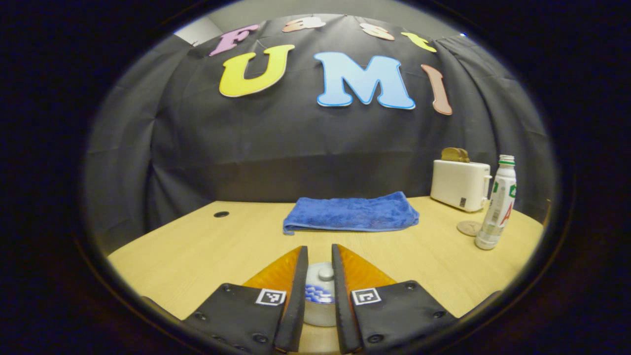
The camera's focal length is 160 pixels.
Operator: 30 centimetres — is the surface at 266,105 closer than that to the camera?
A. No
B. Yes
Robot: A
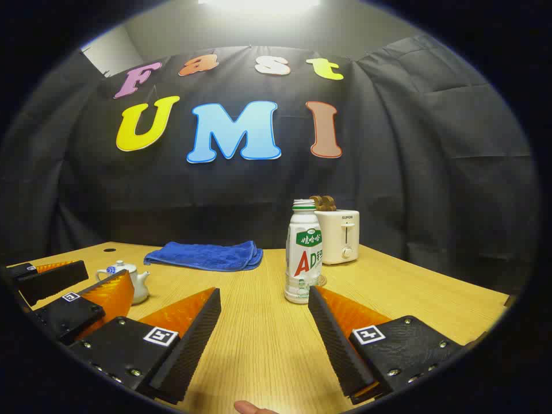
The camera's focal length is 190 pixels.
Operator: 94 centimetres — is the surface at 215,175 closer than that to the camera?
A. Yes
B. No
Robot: A
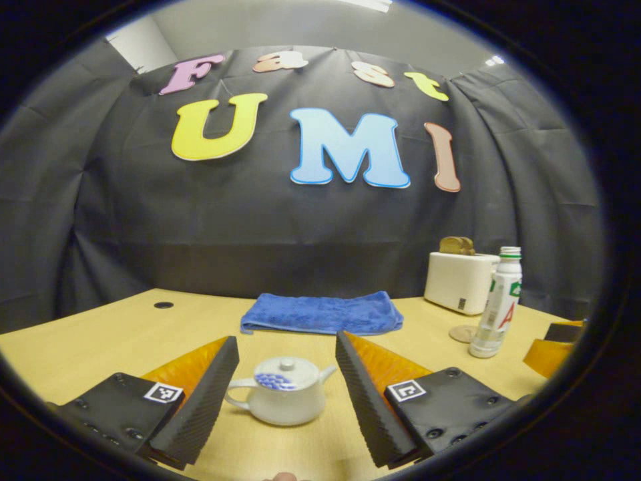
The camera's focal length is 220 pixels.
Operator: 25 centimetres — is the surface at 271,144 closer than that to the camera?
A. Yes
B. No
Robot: B
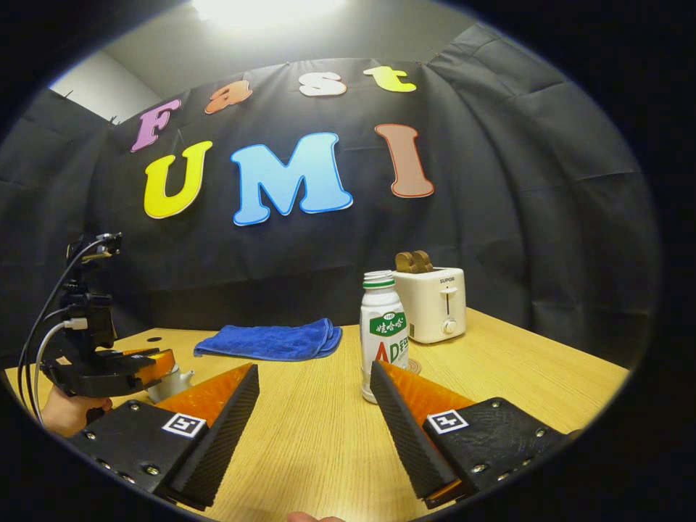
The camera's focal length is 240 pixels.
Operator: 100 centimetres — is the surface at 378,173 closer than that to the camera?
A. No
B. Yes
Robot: B
